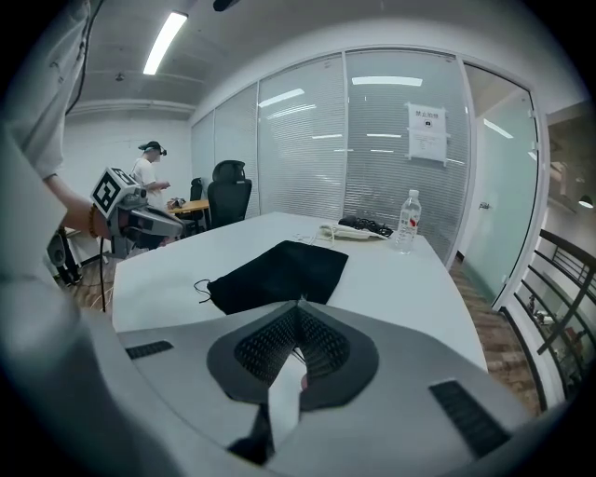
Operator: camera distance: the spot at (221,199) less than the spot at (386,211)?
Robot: Yep.
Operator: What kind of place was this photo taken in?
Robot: It was taken in an office room with glass partition walls.
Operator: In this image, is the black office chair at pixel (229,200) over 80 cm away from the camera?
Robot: Yep.
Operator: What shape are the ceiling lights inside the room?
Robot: Long and narrow
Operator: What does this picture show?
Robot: A fisheye view from a gripper shows a white table with a black cloth bag, a clear bottle and some cables on it, in an office where a person in a cap stands in the background.
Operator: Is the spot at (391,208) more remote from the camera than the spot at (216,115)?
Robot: Nope.
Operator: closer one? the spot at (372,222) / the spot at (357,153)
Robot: Measured from the camera, the closer of the spot at (372,222) and the spot at (357,153) is the spot at (372,222).
